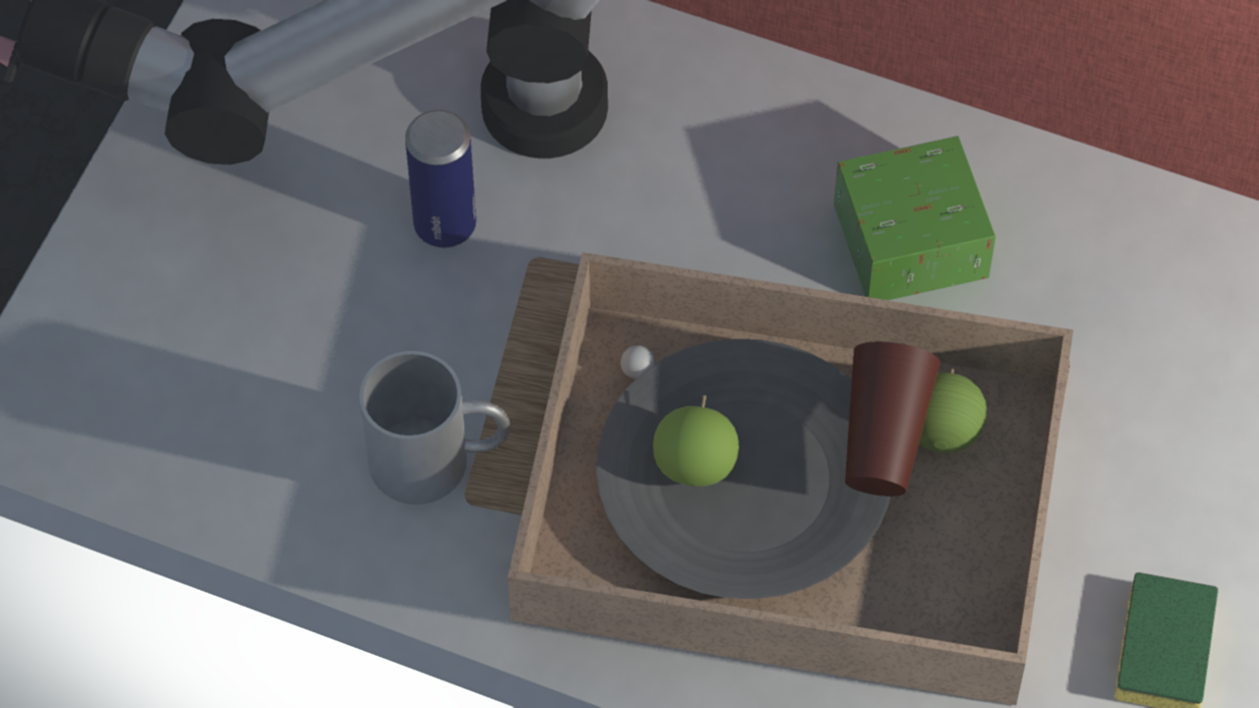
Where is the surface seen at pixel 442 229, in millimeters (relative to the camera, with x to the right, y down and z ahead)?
(-155, -103, 2926)

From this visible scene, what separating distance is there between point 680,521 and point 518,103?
40.6 centimetres

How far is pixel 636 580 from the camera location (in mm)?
2790

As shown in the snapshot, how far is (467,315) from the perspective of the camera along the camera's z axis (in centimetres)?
292.2

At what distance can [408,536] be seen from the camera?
281.7 centimetres

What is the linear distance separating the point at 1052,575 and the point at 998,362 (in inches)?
7.41

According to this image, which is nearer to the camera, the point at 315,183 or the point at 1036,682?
the point at 1036,682

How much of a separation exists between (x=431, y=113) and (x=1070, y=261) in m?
0.55

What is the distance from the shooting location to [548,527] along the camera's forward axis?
2815 millimetres

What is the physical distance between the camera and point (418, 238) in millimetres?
2960

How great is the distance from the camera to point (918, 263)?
2888 millimetres

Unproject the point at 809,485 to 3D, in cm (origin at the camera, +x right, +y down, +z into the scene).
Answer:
(14.4, 10.5, 282.6)

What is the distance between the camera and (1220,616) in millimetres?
2780

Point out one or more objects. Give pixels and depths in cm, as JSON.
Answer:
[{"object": "plate", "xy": [770, 484], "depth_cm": 282.7}, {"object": "can", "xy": [441, 178], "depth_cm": 286.0}]

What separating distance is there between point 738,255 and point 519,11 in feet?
0.92

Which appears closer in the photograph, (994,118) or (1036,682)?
(1036,682)

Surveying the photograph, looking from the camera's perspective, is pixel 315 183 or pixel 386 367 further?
pixel 315 183

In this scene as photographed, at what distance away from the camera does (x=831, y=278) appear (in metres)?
2.94
